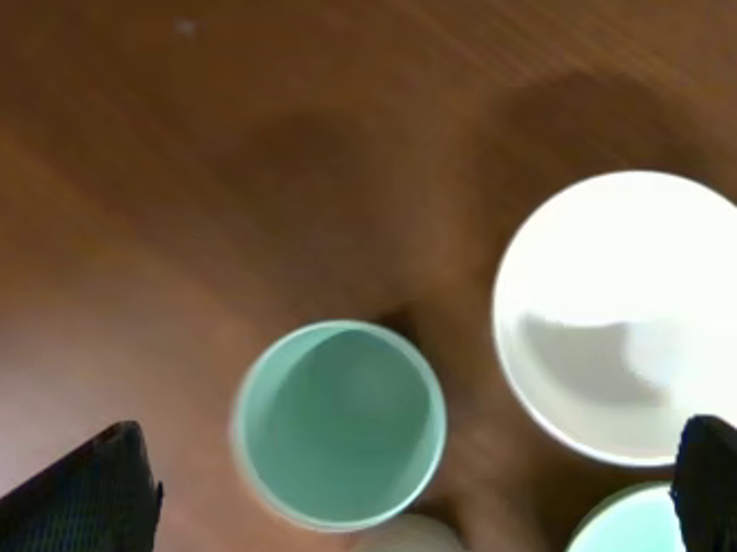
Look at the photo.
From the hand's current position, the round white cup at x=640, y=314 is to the right.
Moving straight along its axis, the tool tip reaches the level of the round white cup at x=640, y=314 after 21.4 cm.
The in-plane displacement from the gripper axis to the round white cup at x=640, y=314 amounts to 10.3 cm right and 12.6 cm down.
